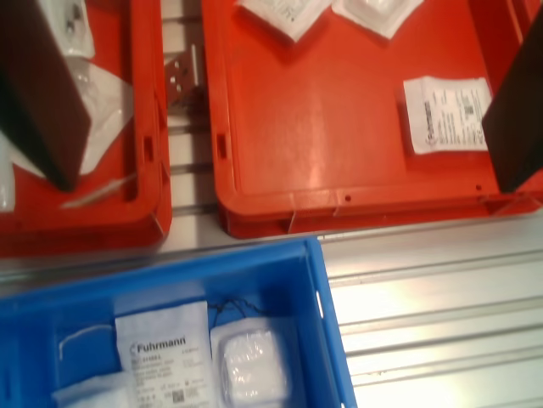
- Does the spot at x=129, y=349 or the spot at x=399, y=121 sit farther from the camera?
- the spot at x=399, y=121
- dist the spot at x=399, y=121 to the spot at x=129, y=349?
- about 315mm
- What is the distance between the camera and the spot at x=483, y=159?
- about 490mm
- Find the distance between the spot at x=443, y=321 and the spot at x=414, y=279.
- about 42mm
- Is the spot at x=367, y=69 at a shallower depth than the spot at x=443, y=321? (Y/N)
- N
